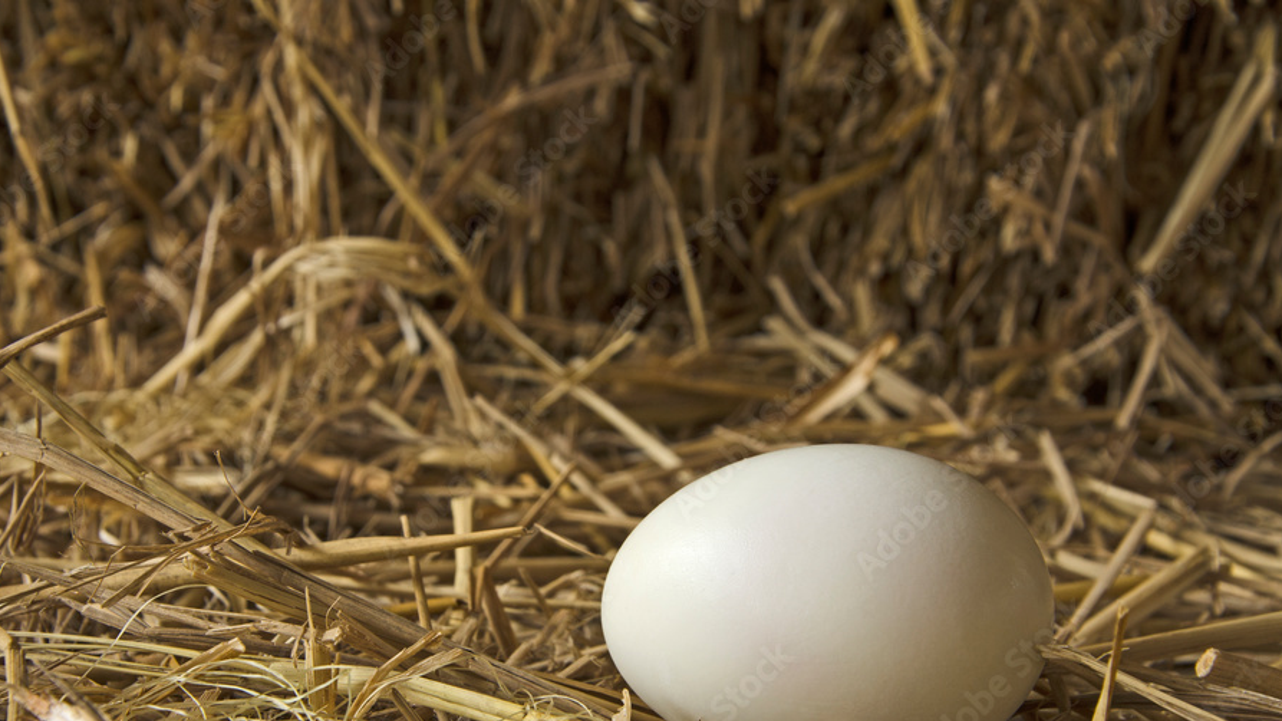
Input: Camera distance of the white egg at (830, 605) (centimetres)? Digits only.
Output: 19.7
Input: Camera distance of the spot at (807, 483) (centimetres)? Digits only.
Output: 20.7
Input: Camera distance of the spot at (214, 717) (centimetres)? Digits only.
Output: 20.4
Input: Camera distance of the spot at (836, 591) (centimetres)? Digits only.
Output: 19.7
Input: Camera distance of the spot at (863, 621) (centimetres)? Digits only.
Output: 19.6
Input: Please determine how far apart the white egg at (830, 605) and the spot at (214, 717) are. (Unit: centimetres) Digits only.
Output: 9.4
